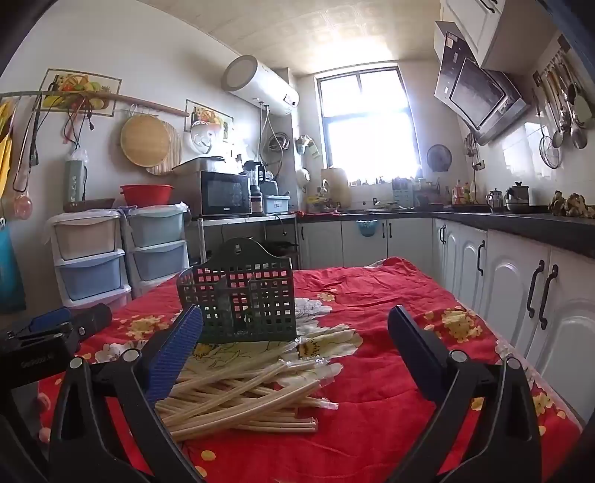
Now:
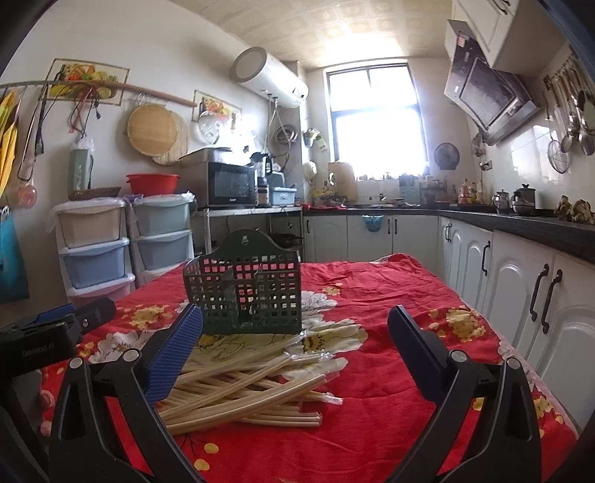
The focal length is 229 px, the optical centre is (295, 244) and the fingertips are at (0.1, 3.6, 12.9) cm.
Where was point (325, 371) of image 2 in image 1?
[321, 376]
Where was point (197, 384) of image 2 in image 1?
[193, 393]
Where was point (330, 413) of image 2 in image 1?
[326, 418]
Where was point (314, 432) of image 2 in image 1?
[311, 437]
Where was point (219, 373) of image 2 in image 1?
[215, 382]
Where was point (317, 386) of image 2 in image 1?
[312, 391]
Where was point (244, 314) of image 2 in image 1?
[239, 322]
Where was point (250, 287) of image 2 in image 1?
[244, 295]
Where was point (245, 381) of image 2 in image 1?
[241, 388]
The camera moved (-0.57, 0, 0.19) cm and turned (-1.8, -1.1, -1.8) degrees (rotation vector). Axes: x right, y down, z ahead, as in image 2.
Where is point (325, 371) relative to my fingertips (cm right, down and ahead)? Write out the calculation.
Match in image 1: (321, 376)
Lens distortion: too large to triangulate
Depth by eye ≈ 24.3 cm
Right of the camera ≈ 3.7 cm
Down from the camera ≈ 15.2 cm
Offset = (right, down, depth) - fingertips = (3.7, 15.2, 24.3) - (0.1, 3.6, 12.9) = (3.6, 11.6, 11.4) cm
Between the fingers? no
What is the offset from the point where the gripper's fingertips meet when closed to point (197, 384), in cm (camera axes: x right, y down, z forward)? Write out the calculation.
Match in image 1: (193, 393)
Lens distortion: too large to triangulate
Depth by eye ≈ 20.6 cm
Right of the camera ≈ -11.1 cm
Down from the camera ≈ 15.9 cm
Offset = (right, down, depth) - fingertips = (-11.1, 15.9, 20.6) - (0.1, 3.6, 12.9) = (-11.2, 12.3, 7.7) cm
Between the fingers? no
